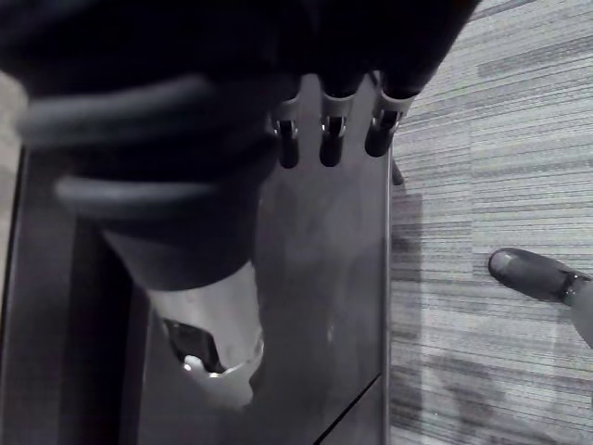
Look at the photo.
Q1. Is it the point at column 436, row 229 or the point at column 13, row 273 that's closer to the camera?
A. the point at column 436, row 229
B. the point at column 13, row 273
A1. B. the point at column 13, row 273

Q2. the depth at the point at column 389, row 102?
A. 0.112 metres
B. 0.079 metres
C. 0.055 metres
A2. A. 0.112 metres

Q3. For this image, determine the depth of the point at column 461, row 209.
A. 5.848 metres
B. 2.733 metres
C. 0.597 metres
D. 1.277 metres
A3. C. 0.597 metres

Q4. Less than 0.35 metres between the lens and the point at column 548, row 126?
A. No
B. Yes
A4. A. No

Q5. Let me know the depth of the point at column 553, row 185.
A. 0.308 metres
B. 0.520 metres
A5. B. 0.520 metres

